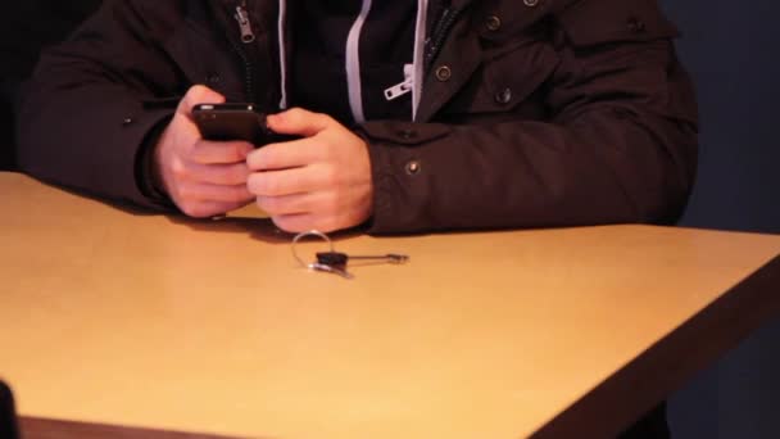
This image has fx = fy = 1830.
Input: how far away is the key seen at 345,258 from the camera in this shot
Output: 147.4 cm
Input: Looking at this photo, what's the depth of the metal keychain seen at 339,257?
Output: 147.2 cm
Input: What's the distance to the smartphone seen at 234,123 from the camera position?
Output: 156.3 cm
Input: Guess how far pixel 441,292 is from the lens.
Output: 140.0 cm
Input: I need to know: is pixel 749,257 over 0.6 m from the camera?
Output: yes
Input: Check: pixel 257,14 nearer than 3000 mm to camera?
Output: yes
